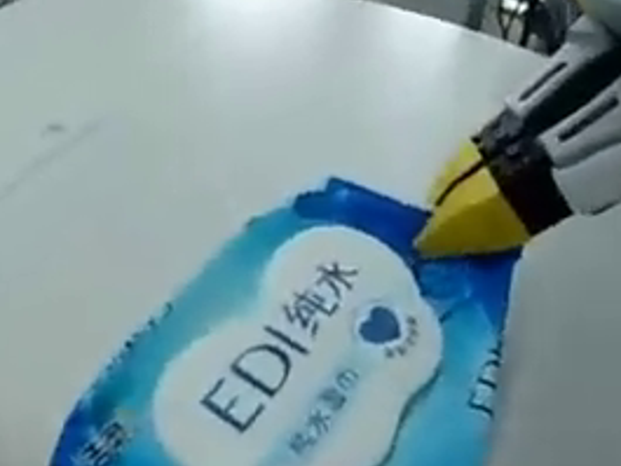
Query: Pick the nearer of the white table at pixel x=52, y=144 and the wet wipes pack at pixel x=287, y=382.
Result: the wet wipes pack
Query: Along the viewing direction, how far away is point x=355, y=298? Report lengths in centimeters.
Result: 18 cm
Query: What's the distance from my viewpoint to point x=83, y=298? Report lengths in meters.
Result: 0.25 m
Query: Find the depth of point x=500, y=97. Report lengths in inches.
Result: 18 in
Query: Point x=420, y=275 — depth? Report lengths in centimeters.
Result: 19 cm
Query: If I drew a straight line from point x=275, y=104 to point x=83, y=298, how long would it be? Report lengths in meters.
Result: 0.24 m
